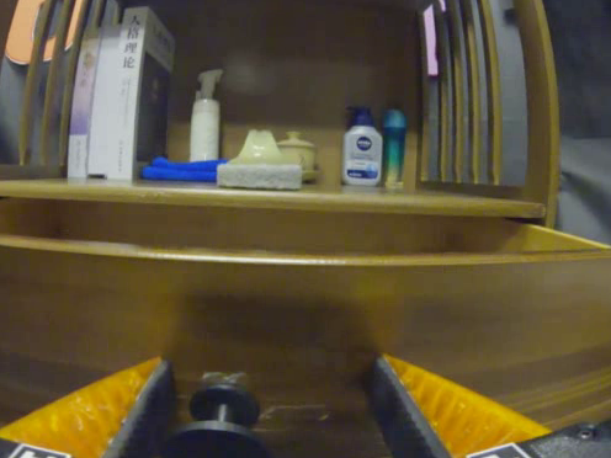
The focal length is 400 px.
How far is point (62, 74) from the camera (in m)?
0.444
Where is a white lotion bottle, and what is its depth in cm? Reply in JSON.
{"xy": [208, 110], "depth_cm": 57.7}
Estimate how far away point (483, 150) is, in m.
0.431
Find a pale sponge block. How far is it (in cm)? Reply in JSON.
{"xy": [235, 175], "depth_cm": 32.5}
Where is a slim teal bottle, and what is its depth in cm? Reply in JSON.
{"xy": [394, 128], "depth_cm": 60.7}
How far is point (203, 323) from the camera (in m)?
0.143
